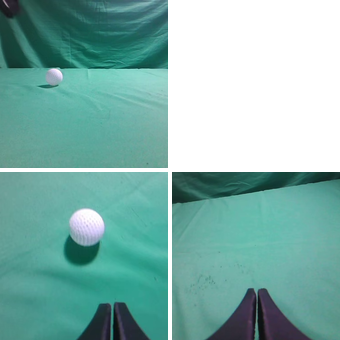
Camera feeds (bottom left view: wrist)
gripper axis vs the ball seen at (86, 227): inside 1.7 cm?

No.

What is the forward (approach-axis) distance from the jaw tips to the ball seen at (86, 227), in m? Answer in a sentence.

For the fingertips to be even with the ball seen at (86, 227), the arm must advance 0.124 m.

